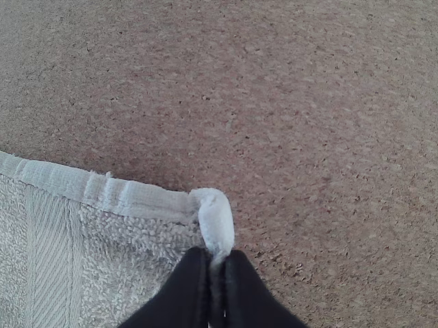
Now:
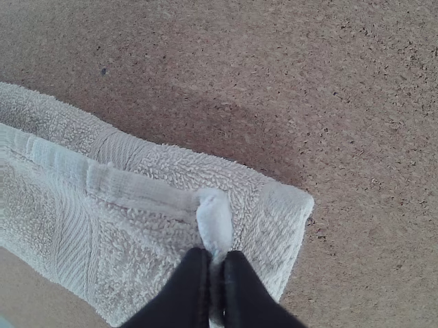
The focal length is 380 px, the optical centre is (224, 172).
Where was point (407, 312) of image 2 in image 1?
out of view
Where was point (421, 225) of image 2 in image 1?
out of view
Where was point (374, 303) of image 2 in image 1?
out of view
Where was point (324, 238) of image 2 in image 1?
out of view
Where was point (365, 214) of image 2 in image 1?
out of view
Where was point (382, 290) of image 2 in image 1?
out of view
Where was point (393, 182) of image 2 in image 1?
out of view
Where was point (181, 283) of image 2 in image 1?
on the gripper
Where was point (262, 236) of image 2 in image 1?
out of view
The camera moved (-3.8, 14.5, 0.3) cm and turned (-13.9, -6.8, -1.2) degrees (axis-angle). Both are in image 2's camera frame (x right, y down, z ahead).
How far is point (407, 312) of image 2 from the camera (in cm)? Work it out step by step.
Same point in image 1: out of view, so can't triangulate
Depth by eye ≈ 13.7 cm
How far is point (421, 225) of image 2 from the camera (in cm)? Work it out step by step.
Same point in image 1: out of view, so can't triangulate
Depth by eye ≈ 12.9 cm
